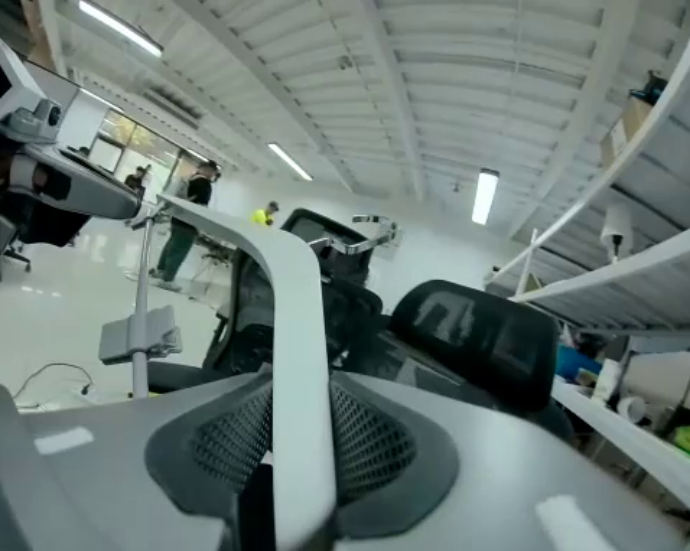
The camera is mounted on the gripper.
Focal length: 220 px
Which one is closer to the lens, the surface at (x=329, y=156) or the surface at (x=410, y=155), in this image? The surface at (x=410, y=155), I think.
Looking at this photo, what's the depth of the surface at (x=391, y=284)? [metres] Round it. Roughly 3.4 metres from the viewpoint.
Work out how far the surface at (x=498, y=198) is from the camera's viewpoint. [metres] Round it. The camera is 2.5 metres from the surface at (x=498, y=198).
